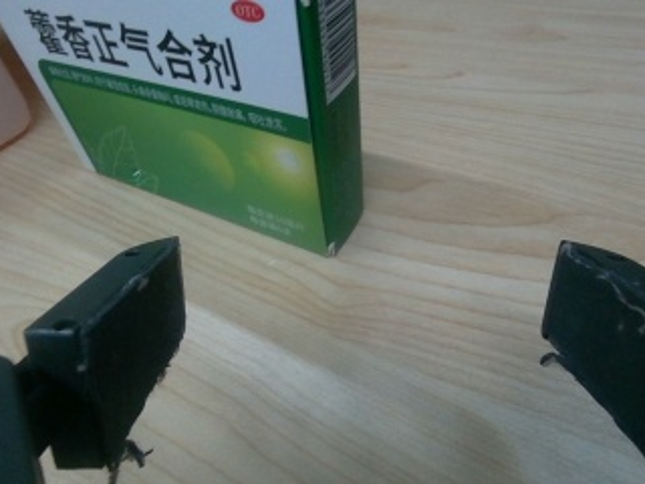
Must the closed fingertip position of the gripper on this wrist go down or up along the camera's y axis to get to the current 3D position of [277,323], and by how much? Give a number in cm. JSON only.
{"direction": "down", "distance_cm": 2.0}

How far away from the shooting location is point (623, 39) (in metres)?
0.261

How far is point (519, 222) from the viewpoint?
166 mm

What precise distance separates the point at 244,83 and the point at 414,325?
8.9 centimetres

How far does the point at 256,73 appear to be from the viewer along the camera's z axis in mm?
120

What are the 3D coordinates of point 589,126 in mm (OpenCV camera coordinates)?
(125, -54, 204)

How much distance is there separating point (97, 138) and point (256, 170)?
0.291 ft

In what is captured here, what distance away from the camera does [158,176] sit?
0.185 meters

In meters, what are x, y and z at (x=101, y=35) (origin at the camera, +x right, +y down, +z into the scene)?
(-0.072, -0.068, 0.142)

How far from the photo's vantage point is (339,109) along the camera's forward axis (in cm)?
12.9

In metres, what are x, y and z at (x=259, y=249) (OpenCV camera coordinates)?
(-0.024, 0.003, 0.169)

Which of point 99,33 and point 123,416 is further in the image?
point 99,33

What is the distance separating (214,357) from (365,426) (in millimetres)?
51

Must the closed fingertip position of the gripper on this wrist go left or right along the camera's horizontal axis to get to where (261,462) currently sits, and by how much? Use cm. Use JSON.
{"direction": "left", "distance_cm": 2.4}

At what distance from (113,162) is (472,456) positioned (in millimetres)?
182

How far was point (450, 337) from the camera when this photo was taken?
135 mm

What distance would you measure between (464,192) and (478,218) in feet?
0.052

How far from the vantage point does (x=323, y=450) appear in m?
0.115

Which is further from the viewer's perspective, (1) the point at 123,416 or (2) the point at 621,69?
(2) the point at 621,69

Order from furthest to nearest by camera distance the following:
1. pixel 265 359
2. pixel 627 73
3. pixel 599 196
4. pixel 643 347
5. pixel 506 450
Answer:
pixel 627 73
pixel 599 196
pixel 265 359
pixel 506 450
pixel 643 347

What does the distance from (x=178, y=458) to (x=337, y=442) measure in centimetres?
4.3

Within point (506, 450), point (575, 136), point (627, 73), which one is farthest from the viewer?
point (627, 73)

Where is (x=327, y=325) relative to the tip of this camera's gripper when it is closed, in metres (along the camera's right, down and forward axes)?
(-0.006, 0.021, 0.030)

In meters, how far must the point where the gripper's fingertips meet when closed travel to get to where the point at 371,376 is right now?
0.037

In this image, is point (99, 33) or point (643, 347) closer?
point (643, 347)

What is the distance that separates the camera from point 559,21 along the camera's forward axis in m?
0.286

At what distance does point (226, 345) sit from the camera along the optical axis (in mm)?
140
